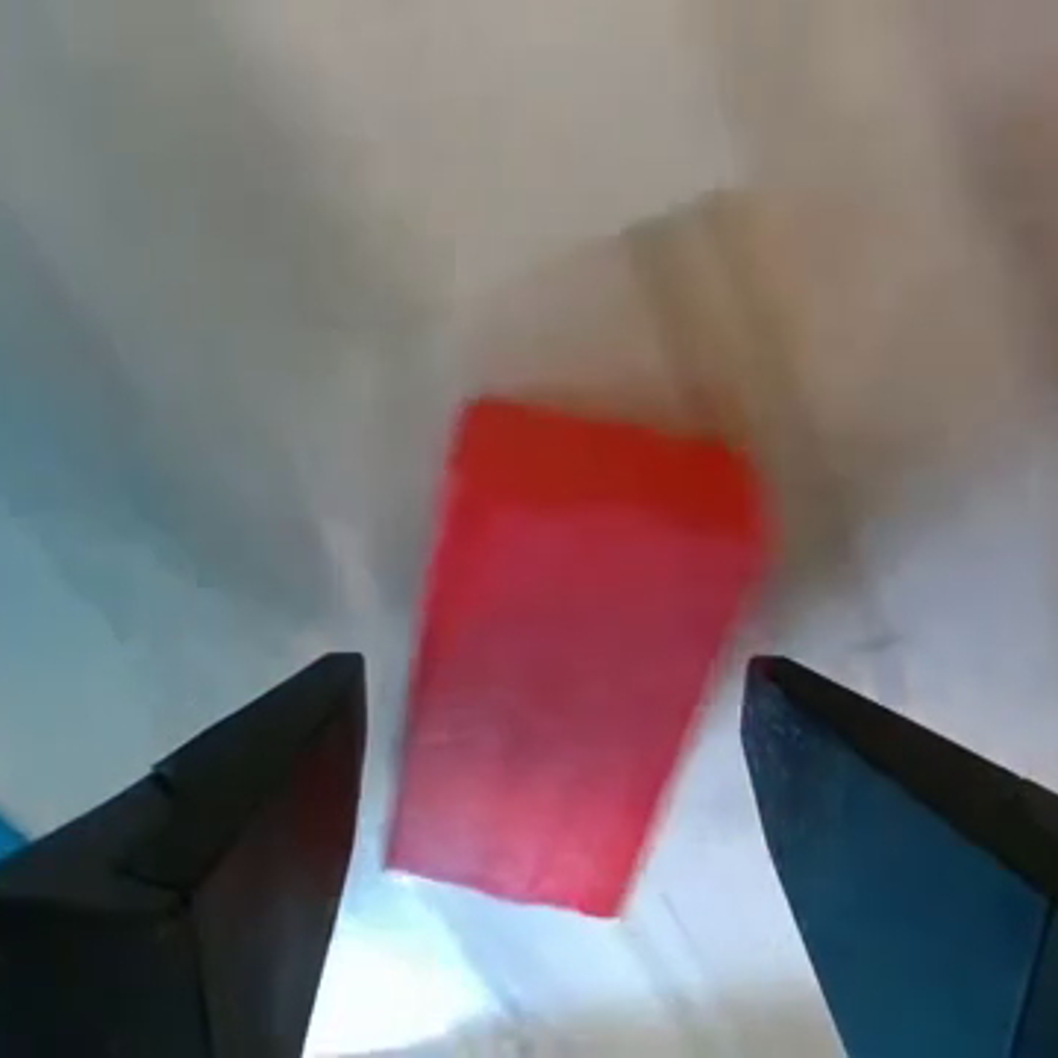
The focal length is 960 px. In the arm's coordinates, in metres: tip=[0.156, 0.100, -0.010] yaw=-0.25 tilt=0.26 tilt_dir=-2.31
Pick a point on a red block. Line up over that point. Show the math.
Red block: pixel (565, 653)
Spot straight below the gripper: (574, 704)
Offset right in the image: about -0.002 m
Offset up in the image: about 0.015 m
Image right, in the arm's axes = (cos(yaw), sin(yaw)) = (cos(-0.25), sin(-0.25)) = (0.969, -0.247)
Image up, in the arm's axes = (-sin(yaw), cos(yaw)) = (0.247, 0.969)
Move = offset right * image right + offset up * image up = -0.002 * (0.969, -0.247) + 0.015 * (0.247, 0.969) = (0.002, 0.015) m
Goal = tip + move = (0.156, 0.100) + (0.002, 0.015) = (0.158, 0.115) m
Length of the move = sqrt(0.002^2 + 0.015^2) = 0.015 m
Already lined up (within 0.02 m)? 0.015 < 0.02, so yes
